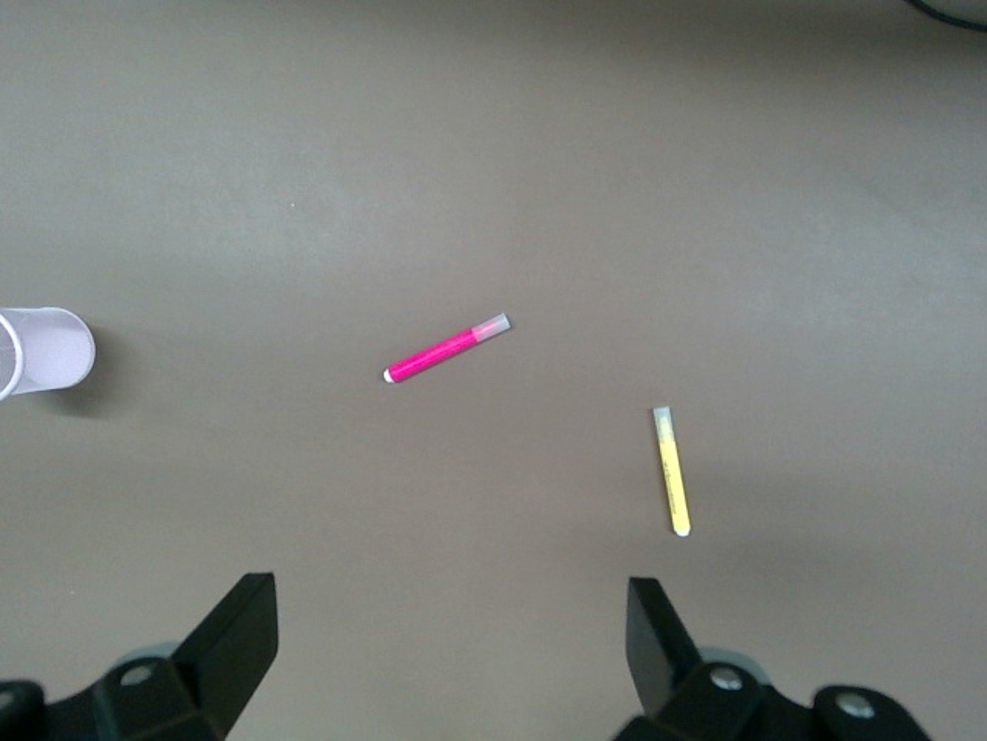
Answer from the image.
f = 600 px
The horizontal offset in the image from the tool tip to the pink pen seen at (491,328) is 0.9 centimetres to the right.
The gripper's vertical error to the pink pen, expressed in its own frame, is 5.4 centimetres up.
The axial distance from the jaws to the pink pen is 43.2 centimetres.
